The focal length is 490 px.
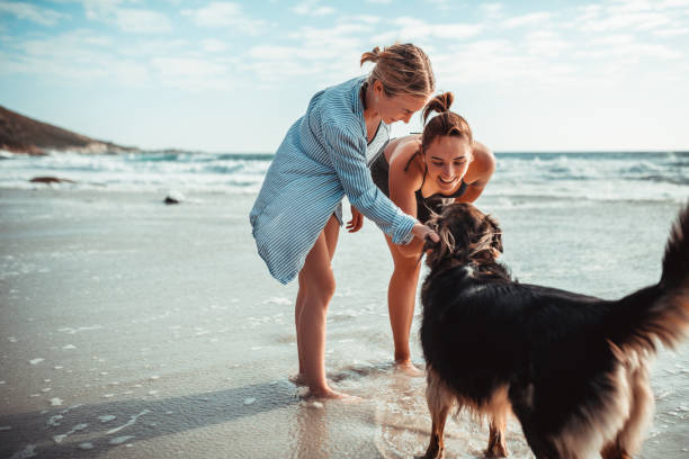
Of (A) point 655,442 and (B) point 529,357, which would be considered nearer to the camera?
(B) point 529,357

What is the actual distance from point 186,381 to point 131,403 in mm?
371

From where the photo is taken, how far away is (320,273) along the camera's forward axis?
2.92 metres

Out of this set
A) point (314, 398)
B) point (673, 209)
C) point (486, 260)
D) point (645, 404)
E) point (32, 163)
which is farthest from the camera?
point (32, 163)

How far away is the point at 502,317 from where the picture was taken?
184cm

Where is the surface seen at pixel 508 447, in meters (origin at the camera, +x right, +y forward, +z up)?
(0.80, 2.41, -1.07)

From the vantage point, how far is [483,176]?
3307 millimetres

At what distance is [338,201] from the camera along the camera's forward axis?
281 cm

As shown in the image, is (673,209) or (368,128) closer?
(368,128)

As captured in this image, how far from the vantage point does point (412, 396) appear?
9.66 feet

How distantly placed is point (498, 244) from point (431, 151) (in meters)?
0.76

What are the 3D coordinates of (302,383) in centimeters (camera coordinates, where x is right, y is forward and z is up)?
(-27, 311, -97)

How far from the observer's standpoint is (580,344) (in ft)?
5.47

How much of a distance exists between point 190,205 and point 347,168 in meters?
10.5

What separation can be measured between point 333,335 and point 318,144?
1764 millimetres

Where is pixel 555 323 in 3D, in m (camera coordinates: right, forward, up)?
(0.74, 1.73, -0.33)

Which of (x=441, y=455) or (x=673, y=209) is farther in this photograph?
(x=673, y=209)

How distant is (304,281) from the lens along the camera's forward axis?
3066mm

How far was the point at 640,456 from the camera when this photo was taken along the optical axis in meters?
2.30

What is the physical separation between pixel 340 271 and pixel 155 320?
2.26m

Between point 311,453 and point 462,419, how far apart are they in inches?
34.8

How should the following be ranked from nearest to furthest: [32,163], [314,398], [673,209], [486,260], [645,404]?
1. [645,404]
2. [486,260]
3. [314,398]
4. [673,209]
5. [32,163]

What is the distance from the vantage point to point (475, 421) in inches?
103
